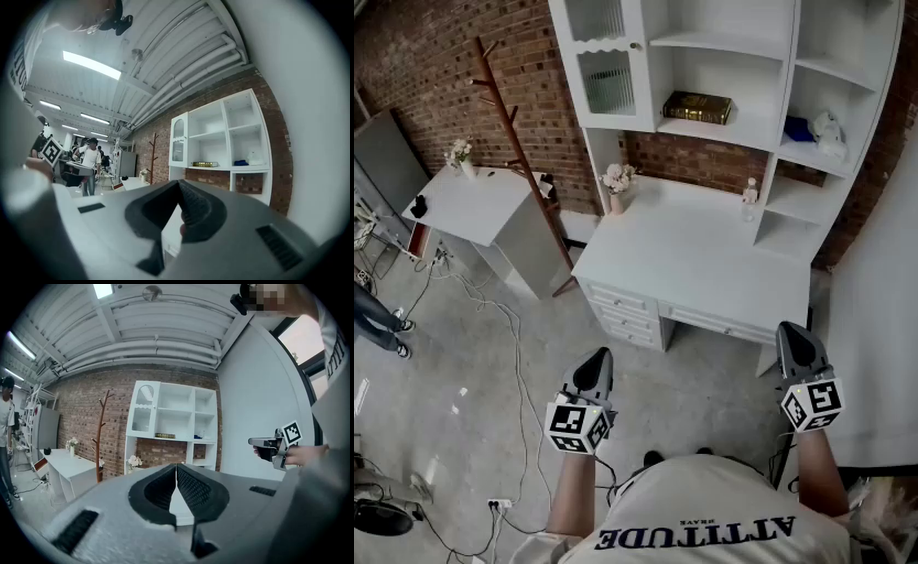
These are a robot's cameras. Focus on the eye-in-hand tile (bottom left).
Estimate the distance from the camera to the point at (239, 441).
The image puts the point at (239, 441) at a depth of 90.0 centimeters.
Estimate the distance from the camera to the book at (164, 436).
The image puts the book at (164, 436) at a depth of 91.0 centimeters.
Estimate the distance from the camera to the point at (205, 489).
The image puts the point at (205, 489) at a depth of 5.8 centimeters.
